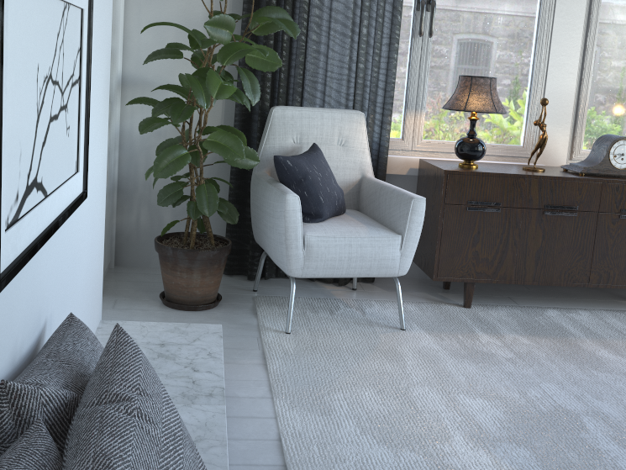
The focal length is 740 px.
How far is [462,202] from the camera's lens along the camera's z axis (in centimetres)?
318

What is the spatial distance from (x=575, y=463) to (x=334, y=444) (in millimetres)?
636

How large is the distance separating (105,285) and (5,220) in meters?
2.22

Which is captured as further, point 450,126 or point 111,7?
point 450,126

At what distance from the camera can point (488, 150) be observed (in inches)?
144

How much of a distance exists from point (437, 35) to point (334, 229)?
126cm

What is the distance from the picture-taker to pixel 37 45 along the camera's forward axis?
3.89 ft

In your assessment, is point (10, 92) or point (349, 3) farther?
point (349, 3)

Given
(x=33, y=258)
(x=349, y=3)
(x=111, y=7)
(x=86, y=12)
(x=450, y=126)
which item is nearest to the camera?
(x=33, y=258)

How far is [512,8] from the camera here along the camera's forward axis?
3.54 m

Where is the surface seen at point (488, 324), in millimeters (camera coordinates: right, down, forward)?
(718, 365, 3125)

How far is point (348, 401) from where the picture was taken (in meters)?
2.30

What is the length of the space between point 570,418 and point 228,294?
1.50m

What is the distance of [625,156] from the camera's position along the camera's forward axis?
10.9 ft

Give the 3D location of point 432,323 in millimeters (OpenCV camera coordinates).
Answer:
(482, 355, 3081)

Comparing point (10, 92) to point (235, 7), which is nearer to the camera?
point (10, 92)

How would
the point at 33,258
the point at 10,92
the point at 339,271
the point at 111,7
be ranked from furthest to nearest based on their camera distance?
the point at 339,271
the point at 111,7
the point at 33,258
the point at 10,92

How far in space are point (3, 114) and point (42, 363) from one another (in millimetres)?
440

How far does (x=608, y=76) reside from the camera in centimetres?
368

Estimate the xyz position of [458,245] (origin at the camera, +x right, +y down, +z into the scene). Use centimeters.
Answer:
(62, 4, 322)

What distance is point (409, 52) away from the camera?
3.50 metres

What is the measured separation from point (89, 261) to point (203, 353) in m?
0.42

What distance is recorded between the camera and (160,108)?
9.41 ft
